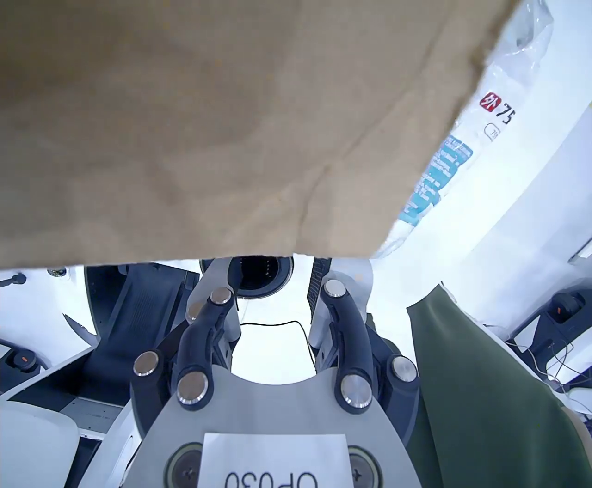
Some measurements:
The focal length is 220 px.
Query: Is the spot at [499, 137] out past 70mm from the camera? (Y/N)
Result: Y.
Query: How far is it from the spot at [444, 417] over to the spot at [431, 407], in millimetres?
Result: 30
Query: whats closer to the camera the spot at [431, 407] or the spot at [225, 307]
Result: spot at [225, 307]
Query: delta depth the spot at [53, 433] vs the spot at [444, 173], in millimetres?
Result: 160
